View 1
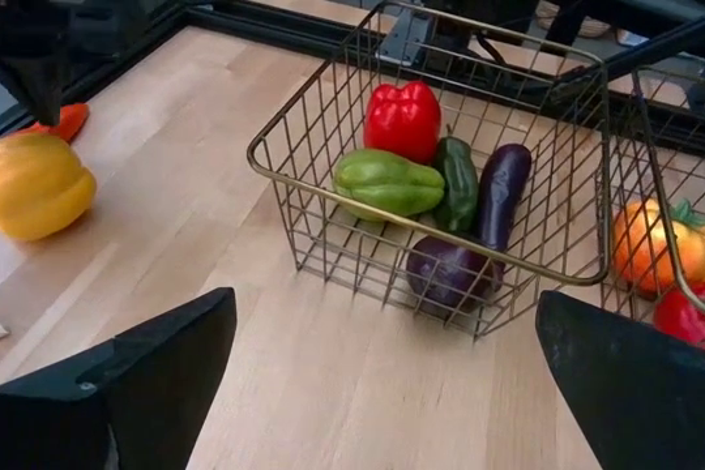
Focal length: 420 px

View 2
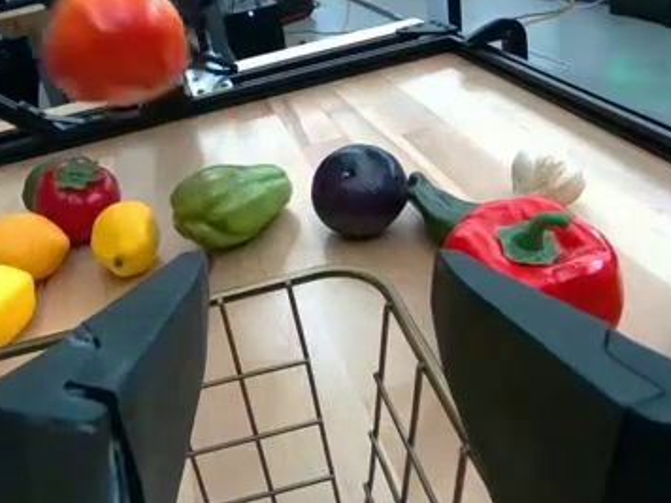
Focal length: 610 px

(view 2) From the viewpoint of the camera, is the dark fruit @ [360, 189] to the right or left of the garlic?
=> left
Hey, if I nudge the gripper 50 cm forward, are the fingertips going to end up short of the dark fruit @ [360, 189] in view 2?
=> No.
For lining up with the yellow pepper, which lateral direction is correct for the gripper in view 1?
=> left
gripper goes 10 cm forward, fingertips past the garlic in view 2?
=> No.
